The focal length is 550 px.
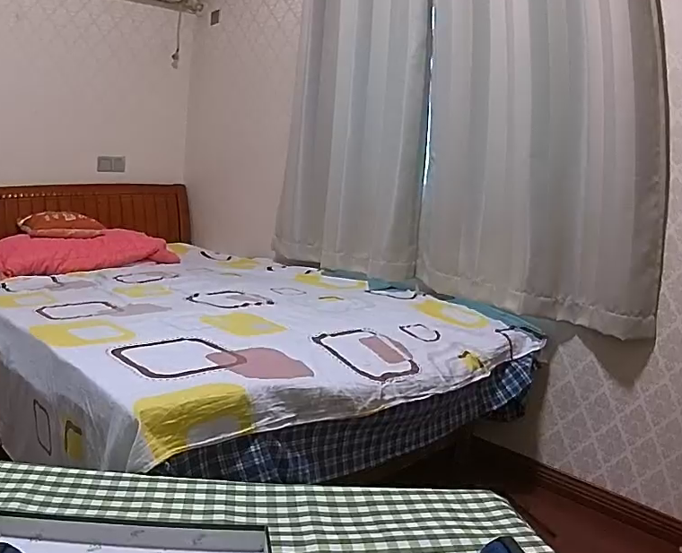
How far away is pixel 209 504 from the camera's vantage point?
27.09 inches

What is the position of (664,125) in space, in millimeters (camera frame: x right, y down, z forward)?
(1046, -534, 1512)

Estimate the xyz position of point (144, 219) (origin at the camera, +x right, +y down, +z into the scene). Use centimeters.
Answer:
(-110.4, -35.8, 302.2)

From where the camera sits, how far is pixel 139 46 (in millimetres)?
2927

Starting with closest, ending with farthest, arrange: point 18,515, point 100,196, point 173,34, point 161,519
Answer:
point 18,515
point 161,519
point 100,196
point 173,34

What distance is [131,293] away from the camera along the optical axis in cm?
173.2

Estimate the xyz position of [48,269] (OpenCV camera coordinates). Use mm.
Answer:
(-1220, -73, 2096)

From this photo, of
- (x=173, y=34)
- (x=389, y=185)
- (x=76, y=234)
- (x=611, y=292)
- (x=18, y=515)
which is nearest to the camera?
(x=18, y=515)

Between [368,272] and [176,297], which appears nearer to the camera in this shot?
[176,297]

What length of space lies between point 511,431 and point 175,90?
2.66 metres

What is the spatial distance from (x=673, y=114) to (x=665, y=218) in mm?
344

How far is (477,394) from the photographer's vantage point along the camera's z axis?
154.2 centimetres

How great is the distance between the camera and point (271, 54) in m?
2.74

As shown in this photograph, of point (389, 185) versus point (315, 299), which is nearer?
point (315, 299)

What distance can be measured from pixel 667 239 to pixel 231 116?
230.0 centimetres

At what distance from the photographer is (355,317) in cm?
164.1

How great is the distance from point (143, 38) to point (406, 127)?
1.83 m

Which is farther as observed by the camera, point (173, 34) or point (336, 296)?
point (173, 34)

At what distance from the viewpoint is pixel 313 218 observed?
2493 mm

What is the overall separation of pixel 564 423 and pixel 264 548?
1511 millimetres

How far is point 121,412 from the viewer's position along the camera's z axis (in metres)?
0.79

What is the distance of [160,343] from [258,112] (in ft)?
6.52

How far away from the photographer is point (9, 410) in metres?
1.22
